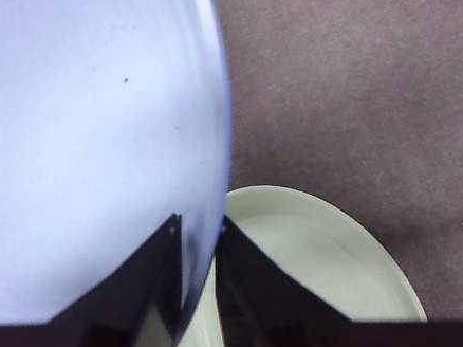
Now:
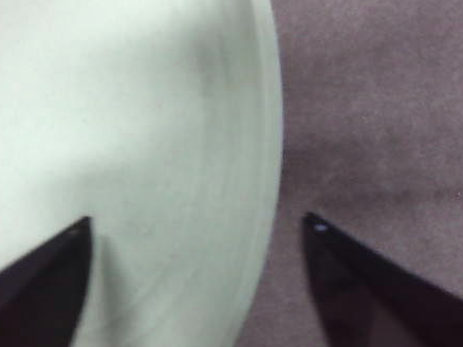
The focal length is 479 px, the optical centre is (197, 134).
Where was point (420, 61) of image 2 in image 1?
[405, 104]
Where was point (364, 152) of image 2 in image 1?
[368, 194]
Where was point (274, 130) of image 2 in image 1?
moved
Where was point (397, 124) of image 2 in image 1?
[395, 164]
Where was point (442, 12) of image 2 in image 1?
[417, 58]
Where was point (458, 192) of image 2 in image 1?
[462, 222]
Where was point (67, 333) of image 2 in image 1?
on the gripper
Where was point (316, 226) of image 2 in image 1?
on the gripper
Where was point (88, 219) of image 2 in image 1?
on the gripper
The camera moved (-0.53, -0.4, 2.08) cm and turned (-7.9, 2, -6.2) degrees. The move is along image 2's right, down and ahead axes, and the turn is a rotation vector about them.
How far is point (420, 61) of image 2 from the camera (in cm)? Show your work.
Same point in image 1: (405, 104)
Lens distortion: small
Corrected for the turn = (405, 104) rotated by (7.9, -2, 6.2) degrees = (394, 60)
Shift in x = 394 - 420 = -26 px
Pixels from centre = 394 - 197 = 197 px
Depth = (focal length · move right - pixels from centre · move ahead) / shift = (479 · (-0.53) - 197 · 2.08) / (-26) = (-253.87 - 409.76) / (-26) = -663.63 / (-26) = 25.5 cm
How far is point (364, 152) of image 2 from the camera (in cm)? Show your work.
Same point in image 1: (368, 194)
Lens distortion: small
Corrected for the turn = (368, 194) rotated by (7.9, -2, 6.2) degrees = (344, 144)
Shift in x = 344 - 364 = -20 px
Pixels from centre = 344 - 197 = 147 px
Depth = (focal length · move right - pixels from centre · move ahead) / shift = (479 · (-0.53) - 147 · 2.08) / (-20) = (-253.87 - 305.76) / (-20) = -559.63 / (-20) = 28.0 cm
